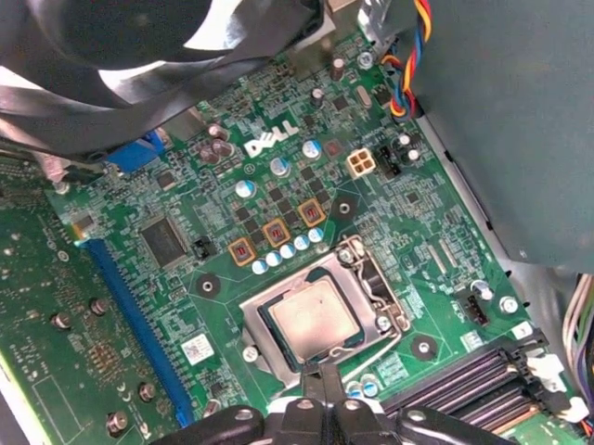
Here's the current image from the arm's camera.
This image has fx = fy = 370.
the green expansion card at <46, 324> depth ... 12.5 centimetres
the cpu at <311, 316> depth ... 16.9 centimetres
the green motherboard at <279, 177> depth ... 17.5 centimetres
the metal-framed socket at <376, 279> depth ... 17.1 centimetres
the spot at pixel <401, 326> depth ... 17.0 centimetres
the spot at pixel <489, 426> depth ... 16.2 centimetres
